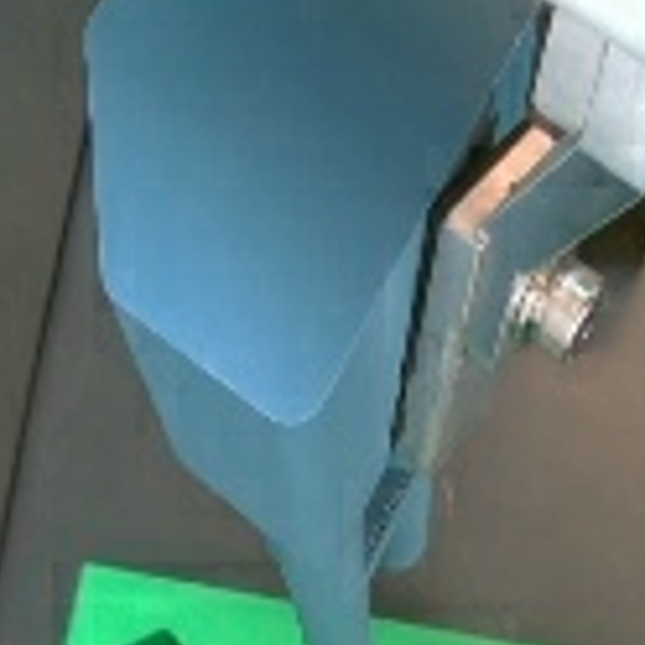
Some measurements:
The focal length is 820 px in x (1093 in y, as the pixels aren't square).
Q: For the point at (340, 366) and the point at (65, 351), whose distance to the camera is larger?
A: Between the point at (65, 351) and the point at (340, 366), the one that lies farther from the camera is the point at (65, 351).
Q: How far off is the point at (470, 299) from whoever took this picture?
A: Along the camera's viewing axis, the point at (470, 299) is 130mm out.
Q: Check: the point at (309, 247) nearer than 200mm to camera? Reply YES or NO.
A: YES
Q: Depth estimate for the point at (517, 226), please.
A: In camera coordinates, the point at (517, 226) has a depth of 123mm.
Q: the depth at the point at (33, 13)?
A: The photo places the point at (33, 13) at a depth of 509mm.
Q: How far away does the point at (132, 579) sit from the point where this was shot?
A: From the lens, the point at (132, 579) is about 350mm away.
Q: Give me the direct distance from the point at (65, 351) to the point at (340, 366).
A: The distance of the point at (65, 351) from the point at (340, 366) is about 372mm.
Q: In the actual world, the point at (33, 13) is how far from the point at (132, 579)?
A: The estimated distance from the point at (132, 579) to the point at (33, 13) is 295mm.
